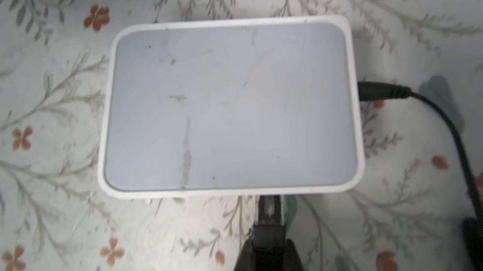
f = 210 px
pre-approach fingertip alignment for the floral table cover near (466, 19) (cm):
11.3 to the right and 8.6 up
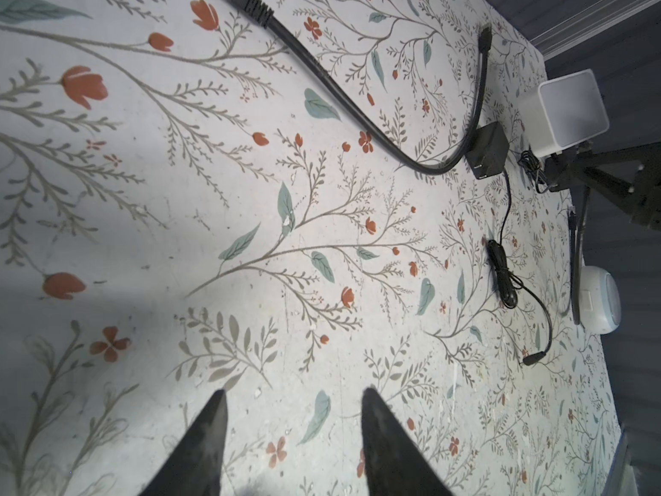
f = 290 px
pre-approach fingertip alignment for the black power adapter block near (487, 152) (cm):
20.5 to the right and 3.3 up
